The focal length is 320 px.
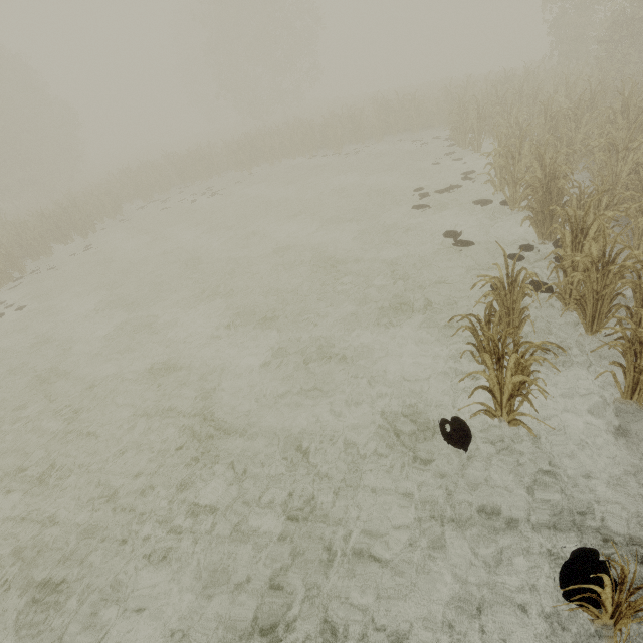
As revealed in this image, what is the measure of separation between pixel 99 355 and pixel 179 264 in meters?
4.57

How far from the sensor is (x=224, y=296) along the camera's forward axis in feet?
30.4

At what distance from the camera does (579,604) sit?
8.78 feet

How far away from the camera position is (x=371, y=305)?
729 centimetres

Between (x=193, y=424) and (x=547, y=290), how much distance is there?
267 inches

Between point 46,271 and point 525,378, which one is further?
point 46,271

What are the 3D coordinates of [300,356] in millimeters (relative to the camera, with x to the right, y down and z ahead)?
(-423, 712, 6602)

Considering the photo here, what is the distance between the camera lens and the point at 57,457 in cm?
602

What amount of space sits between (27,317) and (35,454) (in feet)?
24.1

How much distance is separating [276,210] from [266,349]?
346 inches

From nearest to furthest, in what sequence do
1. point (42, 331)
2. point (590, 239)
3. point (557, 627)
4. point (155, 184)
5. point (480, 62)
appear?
point (557, 627), point (590, 239), point (42, 331), point (155, 184), point (480, 62)

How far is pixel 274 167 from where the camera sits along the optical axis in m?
20.1

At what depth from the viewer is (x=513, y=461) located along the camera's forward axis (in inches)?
156

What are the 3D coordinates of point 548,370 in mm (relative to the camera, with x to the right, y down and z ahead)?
(3342, 719, 4742)

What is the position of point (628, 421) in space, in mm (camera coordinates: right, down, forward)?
(3709, 1208, 3885)

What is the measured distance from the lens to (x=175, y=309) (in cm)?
934

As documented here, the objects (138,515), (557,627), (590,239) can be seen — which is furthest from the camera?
(138,515)

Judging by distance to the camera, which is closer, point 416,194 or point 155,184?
point 416,194

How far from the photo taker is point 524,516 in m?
3.51

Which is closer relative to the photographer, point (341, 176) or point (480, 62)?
point (341, 176)
